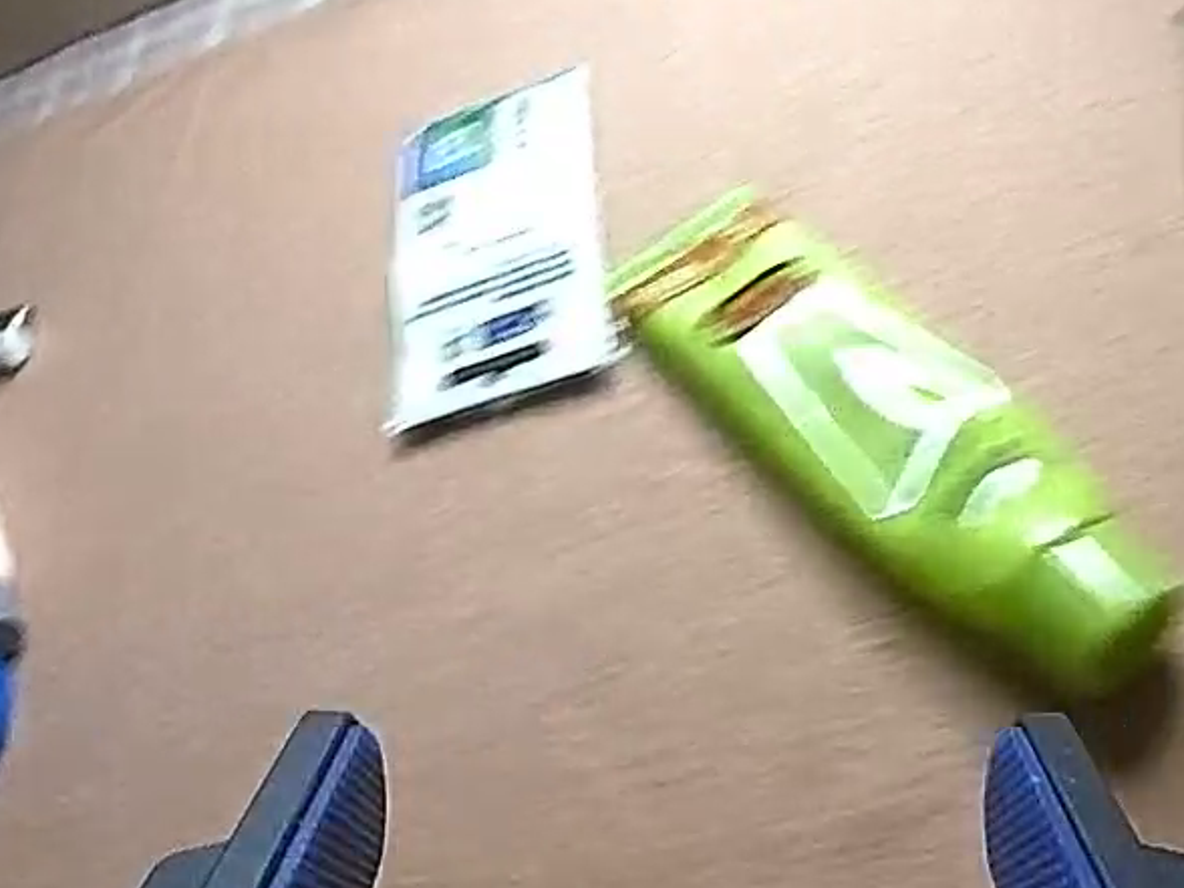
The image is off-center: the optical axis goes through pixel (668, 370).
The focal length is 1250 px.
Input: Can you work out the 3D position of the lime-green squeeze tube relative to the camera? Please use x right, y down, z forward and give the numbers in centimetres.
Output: 4.2, 0.3, 24.5
